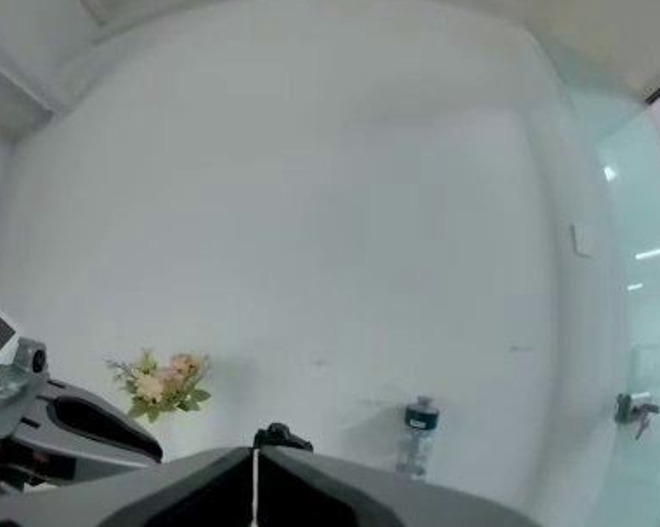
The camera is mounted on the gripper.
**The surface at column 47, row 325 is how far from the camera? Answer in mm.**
About 513 mm.

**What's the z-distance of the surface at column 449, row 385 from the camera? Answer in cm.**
Depth: 55.3 cm.

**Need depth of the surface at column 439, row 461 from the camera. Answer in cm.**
50.2 cm.

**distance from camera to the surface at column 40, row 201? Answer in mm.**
That's 635 mm.

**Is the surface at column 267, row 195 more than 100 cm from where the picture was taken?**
No.

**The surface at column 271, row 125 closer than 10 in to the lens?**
No.

